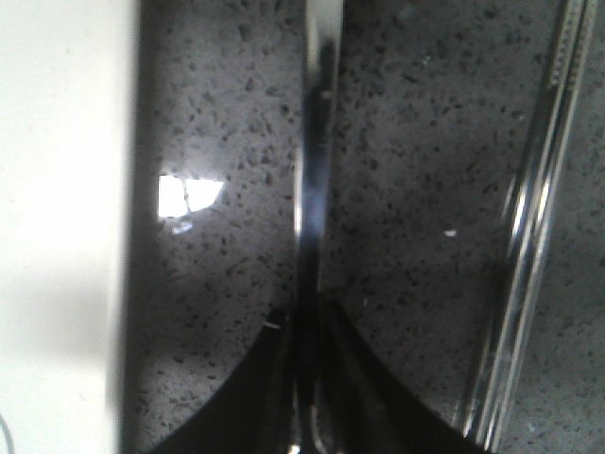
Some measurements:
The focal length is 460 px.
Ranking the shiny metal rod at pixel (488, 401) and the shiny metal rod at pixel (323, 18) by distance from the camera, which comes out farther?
shiny metal rod at pixel (488, 401)
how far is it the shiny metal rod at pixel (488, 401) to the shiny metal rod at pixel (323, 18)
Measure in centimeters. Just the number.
11.3
